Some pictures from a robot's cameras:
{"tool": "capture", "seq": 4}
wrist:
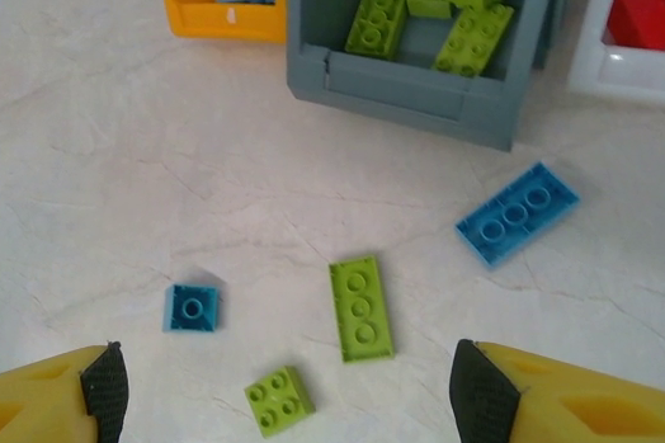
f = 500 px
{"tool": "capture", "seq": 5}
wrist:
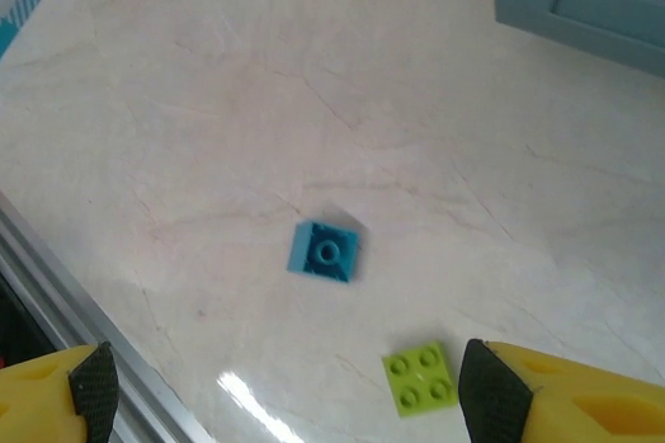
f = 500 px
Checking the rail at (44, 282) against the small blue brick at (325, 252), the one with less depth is the small blue brick.
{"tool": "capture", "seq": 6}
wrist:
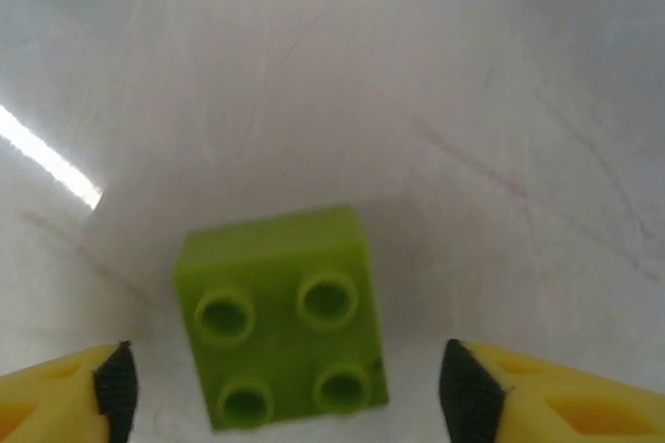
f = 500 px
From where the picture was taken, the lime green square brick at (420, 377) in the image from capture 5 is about 25.7 cm away.
